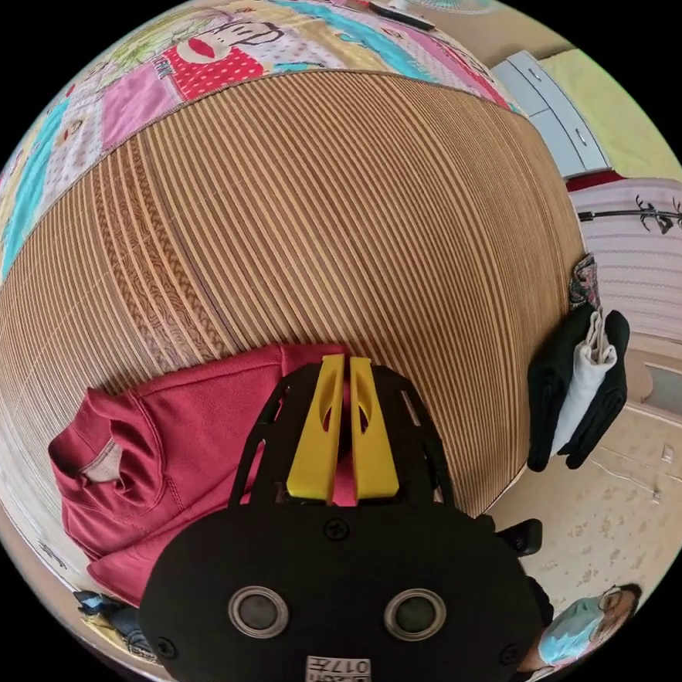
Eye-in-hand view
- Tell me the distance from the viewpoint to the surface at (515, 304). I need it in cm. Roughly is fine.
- 26 cm
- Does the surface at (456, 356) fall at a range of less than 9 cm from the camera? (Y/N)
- N
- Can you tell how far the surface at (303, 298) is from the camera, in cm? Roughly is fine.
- 17 cm
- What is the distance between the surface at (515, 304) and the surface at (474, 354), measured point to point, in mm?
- 120 mm
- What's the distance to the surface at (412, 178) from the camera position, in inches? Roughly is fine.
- 8 in
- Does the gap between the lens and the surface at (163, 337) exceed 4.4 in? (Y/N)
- Y
